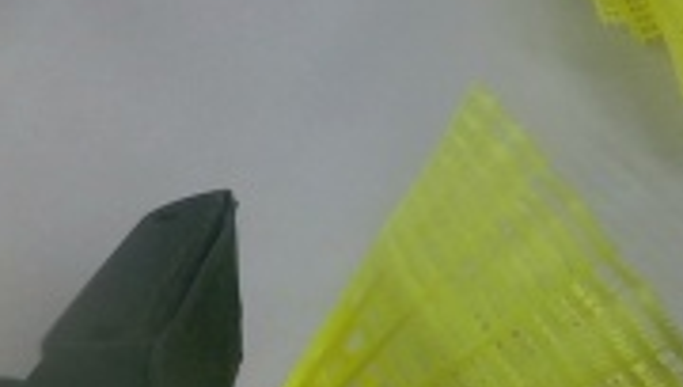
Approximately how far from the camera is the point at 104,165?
0.19m

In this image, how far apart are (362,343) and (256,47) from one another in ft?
0.34

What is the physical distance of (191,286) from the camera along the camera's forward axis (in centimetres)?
8.0

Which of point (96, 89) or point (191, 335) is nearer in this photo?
point (191, 335)

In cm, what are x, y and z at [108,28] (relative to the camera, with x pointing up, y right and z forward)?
(4.2, -5.9, 21.5)

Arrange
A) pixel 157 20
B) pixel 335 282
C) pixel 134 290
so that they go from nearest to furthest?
pixel 134 290, pixel 335 282, pixel 157 20

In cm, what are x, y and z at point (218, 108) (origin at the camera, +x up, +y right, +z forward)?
(2.0, -2.8, 19.2)

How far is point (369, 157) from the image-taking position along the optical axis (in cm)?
17.6

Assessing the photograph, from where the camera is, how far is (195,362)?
0.265 feet

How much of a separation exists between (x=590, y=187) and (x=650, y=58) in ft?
0.12

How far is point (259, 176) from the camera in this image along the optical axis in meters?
0.18

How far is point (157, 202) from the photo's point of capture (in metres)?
0.18

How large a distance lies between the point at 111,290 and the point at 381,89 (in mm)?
116

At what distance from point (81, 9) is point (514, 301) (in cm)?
16.0

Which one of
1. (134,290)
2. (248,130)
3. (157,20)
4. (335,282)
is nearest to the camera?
(134,290)

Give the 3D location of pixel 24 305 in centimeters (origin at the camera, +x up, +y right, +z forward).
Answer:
(-2.3, -6.5, 17.2)

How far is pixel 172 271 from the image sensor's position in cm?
8.1

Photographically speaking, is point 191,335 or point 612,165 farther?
point 612,165

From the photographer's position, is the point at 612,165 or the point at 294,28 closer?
the point at 612,165

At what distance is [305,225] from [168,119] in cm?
4.7

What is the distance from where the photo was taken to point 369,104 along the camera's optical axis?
18.4 cm

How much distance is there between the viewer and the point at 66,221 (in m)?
0.18

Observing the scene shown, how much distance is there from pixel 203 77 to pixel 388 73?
4.5 cm
